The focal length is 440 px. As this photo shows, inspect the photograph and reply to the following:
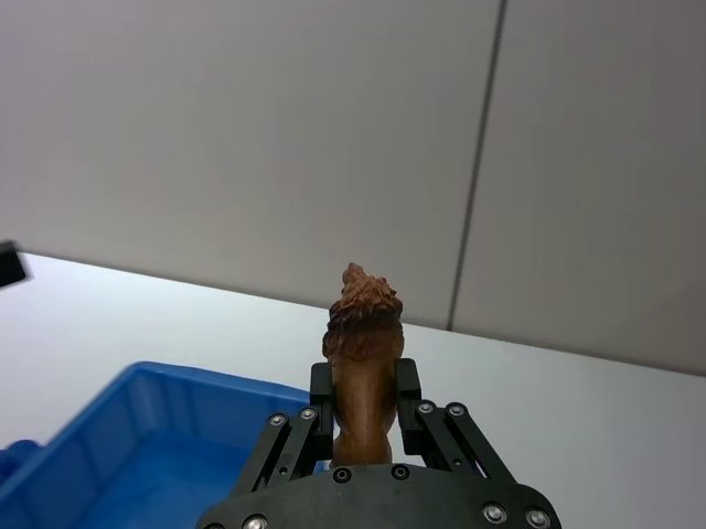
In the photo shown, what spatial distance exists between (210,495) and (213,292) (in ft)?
1.029

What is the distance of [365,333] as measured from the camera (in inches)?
6.41

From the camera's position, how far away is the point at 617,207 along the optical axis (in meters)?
0.432

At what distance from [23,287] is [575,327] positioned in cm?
71.0

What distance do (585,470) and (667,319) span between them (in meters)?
0.210

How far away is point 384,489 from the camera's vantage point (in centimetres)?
10.7

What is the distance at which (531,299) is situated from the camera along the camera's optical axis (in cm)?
50.0

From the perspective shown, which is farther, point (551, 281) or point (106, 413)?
point (551, 281)

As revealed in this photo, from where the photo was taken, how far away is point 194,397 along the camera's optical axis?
353 millimetres

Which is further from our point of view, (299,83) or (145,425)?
(299,83)

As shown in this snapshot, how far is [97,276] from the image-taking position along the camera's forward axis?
24.54 inches

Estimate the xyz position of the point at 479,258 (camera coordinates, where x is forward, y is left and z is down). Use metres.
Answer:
(0.497, -0.146, -0.007)

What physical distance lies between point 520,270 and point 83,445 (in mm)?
440

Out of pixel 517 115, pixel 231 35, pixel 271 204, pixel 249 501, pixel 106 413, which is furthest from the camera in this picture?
pixel 271 204

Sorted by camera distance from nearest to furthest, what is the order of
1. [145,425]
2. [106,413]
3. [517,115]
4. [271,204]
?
[106,413] → [145,425] → [517,115] → [271,204]

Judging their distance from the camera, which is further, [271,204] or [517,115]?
[271,204]

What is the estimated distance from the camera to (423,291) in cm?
53.5

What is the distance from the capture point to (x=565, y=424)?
40.9 centimetres

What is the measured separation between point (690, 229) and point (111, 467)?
0.560 m

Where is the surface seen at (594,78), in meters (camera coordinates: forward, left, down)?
(0.392, -0.221, -0.170)

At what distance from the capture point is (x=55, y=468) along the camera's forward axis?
28.3 cm

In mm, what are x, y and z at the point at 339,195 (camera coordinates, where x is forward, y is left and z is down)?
(512, 14, -82)

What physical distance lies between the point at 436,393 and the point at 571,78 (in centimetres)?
32.8
